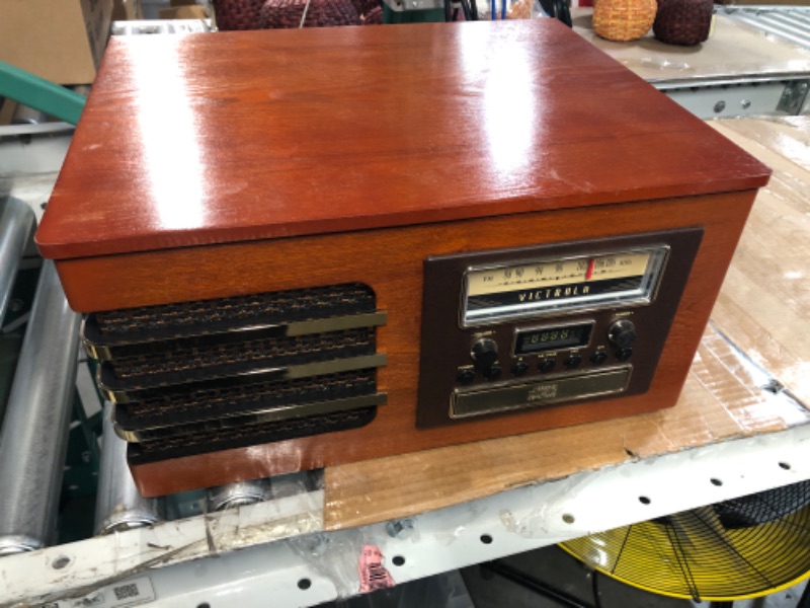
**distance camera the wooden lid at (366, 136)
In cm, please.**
65.1 centimetres.

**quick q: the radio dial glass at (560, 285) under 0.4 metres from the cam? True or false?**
False.

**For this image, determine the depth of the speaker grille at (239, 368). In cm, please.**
61.2 centimetres.

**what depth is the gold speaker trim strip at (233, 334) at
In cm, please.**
59.4 centimetres.

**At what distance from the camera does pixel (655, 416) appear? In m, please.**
0.723 metres.

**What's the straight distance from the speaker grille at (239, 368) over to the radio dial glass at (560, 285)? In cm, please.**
20.8 centimetres.

